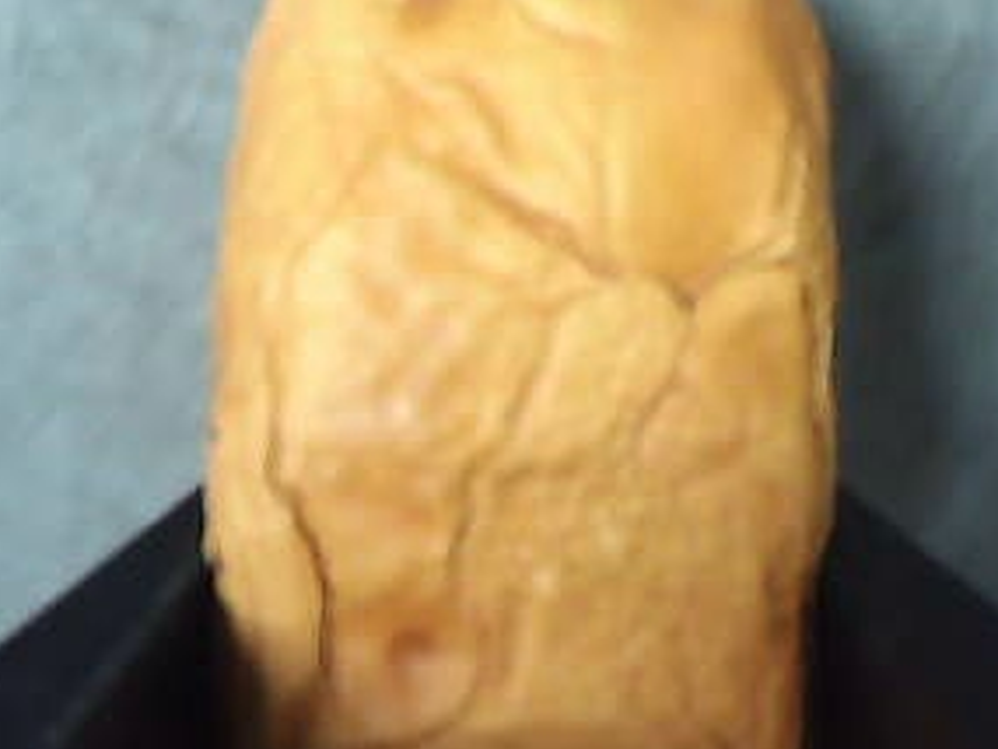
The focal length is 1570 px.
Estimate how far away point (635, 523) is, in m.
0.099
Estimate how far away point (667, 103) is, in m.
0.104
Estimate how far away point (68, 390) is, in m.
0.156
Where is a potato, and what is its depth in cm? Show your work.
Pixel: (520, 491)
Edges: (216, 420), (832, 431)
Span in the image = √((832 - 216)² + (431 - 420)²) = 616 px
True span ≈ 4.1 cm
Distance from the camera = focal length · true span / span in the image = 1570 · 4.1 / 616 = 10.4 cm
